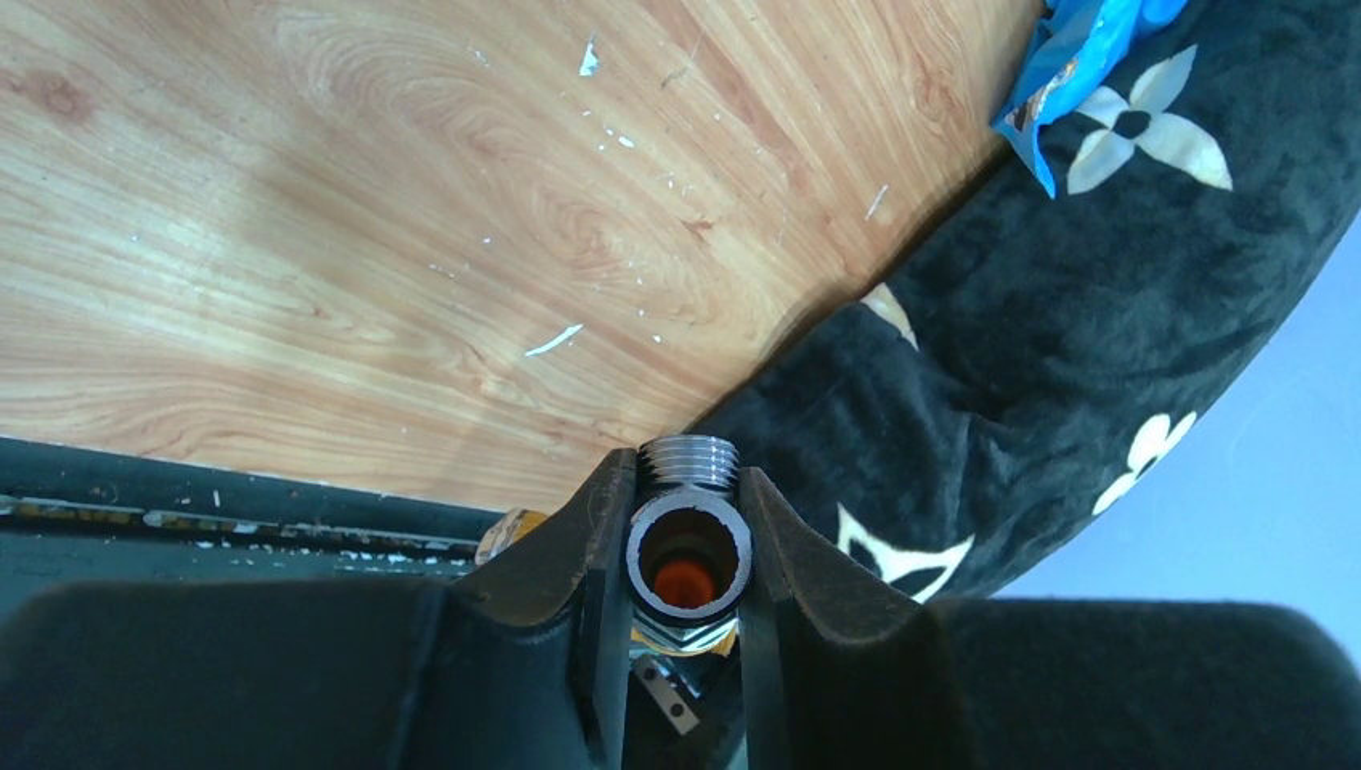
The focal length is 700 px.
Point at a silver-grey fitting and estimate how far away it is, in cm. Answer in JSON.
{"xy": [687, 549], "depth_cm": 12.2}
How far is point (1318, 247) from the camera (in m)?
0.499
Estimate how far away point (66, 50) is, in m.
0.189
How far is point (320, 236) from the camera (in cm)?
25.8
